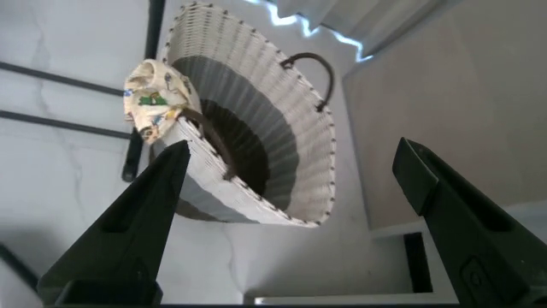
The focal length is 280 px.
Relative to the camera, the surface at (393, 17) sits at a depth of 143.6 centimeters.
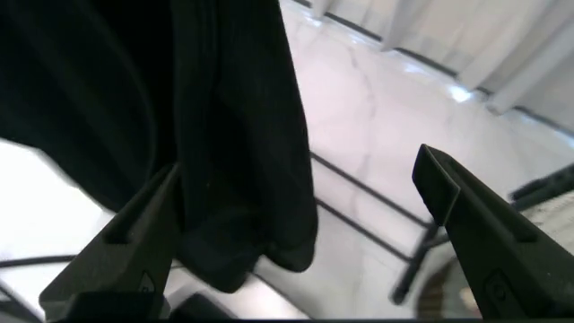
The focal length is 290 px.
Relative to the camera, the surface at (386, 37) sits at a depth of 131.2 centimeters.
